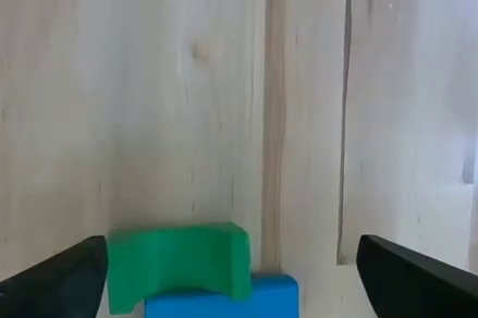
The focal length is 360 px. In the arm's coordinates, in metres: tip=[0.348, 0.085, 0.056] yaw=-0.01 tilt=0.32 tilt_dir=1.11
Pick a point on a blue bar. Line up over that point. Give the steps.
Blue bar: pixel (222, 305)
Going straight down, the gripper lands at: (213, 225)
Offset right in the image ≈ 0.004 m
Offset up in the image ≈ -0.038 m
Image right, in the arm's axes = (cos(yaw), sin(yaw)) = (cos(-0.01), sin(-0.01)) = (1.000, -0.010)
Image up, in the arm's axes = (-sin(yaw), cos(yaw)) = (0.010, 1.000)
Move = offset right × image right + offset up × image up = 0.004 × (1.000, -0.010) + (-0.038) × (0.010, 1.000) = (0.004, -0.038) m
Goal = tip + move = (0.348, 0.085) + (0.004, -0.038) = (0.352, 0.047) m
Length of the move = √(0.004² + (-0.038)²) = 0.038 m
Lined up to begin with (within 0.02 m)? 0.038 ≥ 0.02, so no
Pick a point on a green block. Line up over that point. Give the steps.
Green block: pixel (178, 267)
Going straight down, the gripper lands at: (213, 225)
Offset right in the image ≈ -0.016 m
Offset up in the image ≈ -0.020 m
Image right, in the arm's axes = (cos(yaw), sin(yaw)) = (cos(-0.01), sin(-0.01)) = (1.000, -0.010)
Image up, in the arm's axes = (-sin(yaw), cos(yaw)) = (0.010, 1.000)
Move = offset right × image right + offset up × image up = -0.016 × (1.000, -0.010) + (-0.020) × (0.010, 1.000) = (-0.016, -0.020) m
Goal = tip + move = (0.348, 0.085) + (-0.016, -0.020) = (0.332, 0.065) m
Length of the move = √((-0.016)² + (-0.020)²) = 0.026 m
Lined up to begin with (within 0.02 m)? 0.026 ≥ 0.02, so no
